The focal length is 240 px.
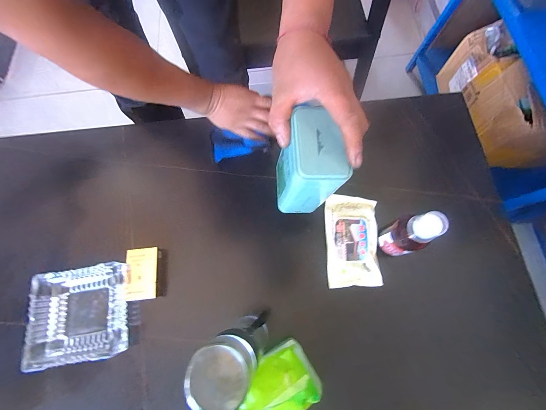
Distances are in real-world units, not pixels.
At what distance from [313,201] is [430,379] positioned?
51.3cm

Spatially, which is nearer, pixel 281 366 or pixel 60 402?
pixel 281 366

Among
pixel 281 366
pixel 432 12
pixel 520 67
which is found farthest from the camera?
pixel 432 12

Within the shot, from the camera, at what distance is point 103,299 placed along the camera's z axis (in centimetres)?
44.3

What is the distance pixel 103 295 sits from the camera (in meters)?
0.44

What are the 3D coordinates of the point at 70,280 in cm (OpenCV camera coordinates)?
(-36.5, 13.7, 44.5)

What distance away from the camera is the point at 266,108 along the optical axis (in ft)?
1.61

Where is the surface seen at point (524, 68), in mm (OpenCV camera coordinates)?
(674, -366, 639)

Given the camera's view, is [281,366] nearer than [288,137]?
No

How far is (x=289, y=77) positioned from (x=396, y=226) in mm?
272

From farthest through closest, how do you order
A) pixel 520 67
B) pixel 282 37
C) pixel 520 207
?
pixel 520 207 > pixel 520 67 > pixel 282 37

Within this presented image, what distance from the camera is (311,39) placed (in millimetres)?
250

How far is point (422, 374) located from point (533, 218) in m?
0.64

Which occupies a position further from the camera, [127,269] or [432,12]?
[432,12]

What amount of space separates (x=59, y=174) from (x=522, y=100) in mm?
1231

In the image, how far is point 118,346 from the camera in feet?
1.33

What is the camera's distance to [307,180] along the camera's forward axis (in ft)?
0.84

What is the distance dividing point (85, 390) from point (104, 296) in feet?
0.51

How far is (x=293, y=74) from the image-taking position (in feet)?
0.83

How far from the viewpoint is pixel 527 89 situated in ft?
2.10

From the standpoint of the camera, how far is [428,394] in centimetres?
49.4

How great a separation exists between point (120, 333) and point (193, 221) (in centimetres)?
39.7

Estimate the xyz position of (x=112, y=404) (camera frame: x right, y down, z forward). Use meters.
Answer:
(-0.270, 0.336, 0.409)
